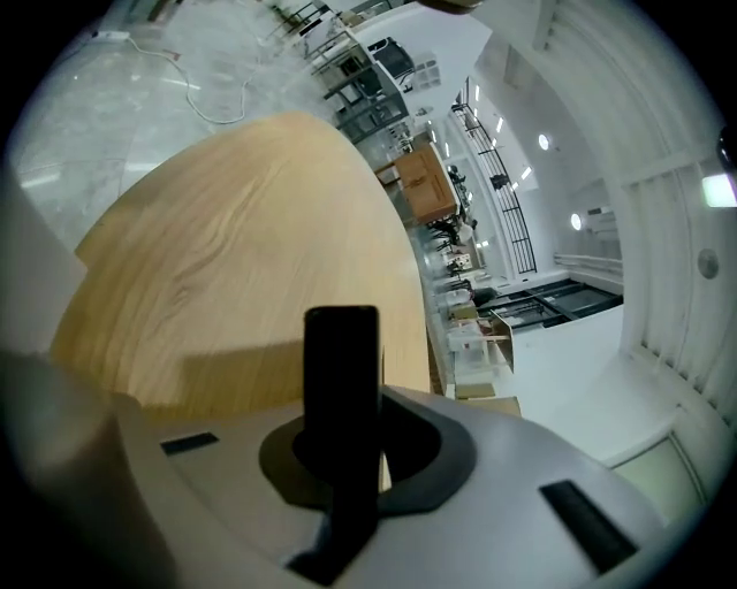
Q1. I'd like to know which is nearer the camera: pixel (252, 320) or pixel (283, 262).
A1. Pixel (252, 320)

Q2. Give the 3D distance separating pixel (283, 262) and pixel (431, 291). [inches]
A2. 74.2 inches

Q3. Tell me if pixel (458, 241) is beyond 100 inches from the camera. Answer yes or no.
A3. Yes

